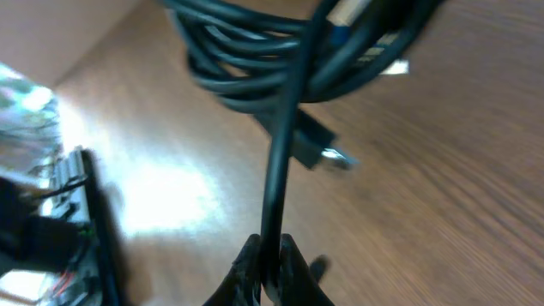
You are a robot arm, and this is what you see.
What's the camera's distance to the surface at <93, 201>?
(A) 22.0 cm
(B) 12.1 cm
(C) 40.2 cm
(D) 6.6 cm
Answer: (C) 40.2 cm
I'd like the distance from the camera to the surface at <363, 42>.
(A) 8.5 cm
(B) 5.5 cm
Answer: (A) 8.5 cm
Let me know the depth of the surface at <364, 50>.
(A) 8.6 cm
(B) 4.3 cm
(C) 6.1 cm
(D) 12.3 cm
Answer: (A) 8.6 cm
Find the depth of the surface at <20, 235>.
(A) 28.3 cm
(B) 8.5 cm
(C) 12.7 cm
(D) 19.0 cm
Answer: (A) 28.3 cm
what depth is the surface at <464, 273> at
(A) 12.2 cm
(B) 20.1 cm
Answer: (B) 20.1 cm
